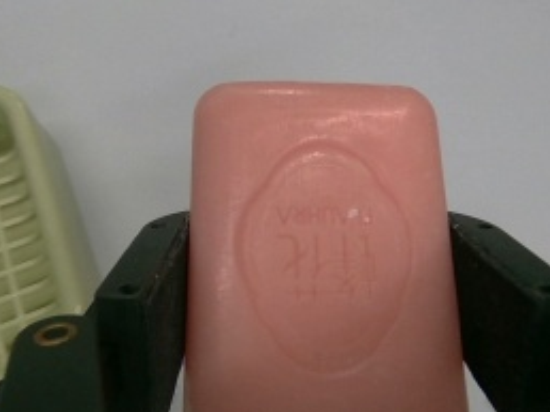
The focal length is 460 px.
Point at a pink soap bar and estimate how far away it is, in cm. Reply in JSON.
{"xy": [325, 370], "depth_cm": 8.0}
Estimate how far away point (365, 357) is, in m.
0.081
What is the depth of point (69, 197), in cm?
18.4
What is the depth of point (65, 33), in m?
0.236
